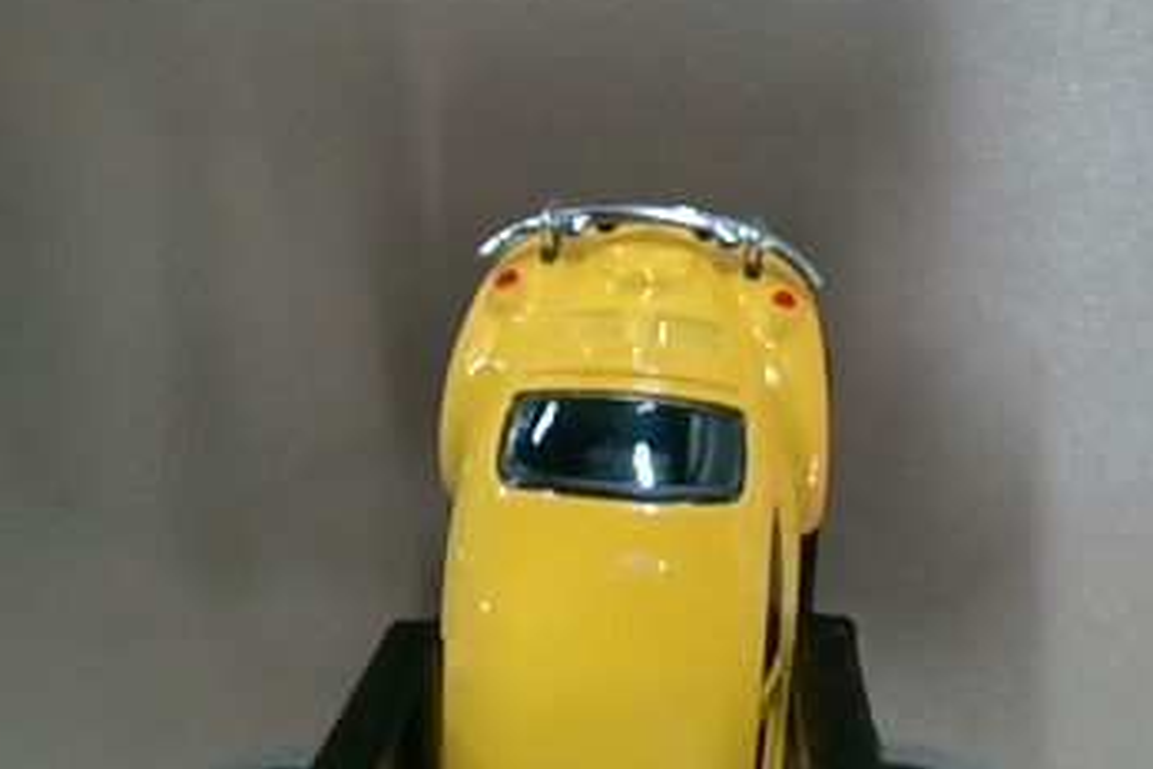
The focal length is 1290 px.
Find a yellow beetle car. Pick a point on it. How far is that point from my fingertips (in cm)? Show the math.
Where the fingertips would meet: pixel (615, 689), depth ≈ 16.4 cm
Yellow beetle car: pixel (637, 369), depth ≈ 13.5 cm
Ahead = object depth − fingertip depth = 13.5 − 16.4 = -2.9 cm
Right of the fingertips ≈ 0.4 cm
Down from the fingertips ≈ -4.5 cm
Distance = √(ahead² + right² + down²) = √((-2.9)² + 0.4² + (-4.5)²) = 5.4 cm
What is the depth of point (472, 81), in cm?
16.6
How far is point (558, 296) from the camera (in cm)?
14.0
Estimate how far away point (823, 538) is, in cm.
17.0
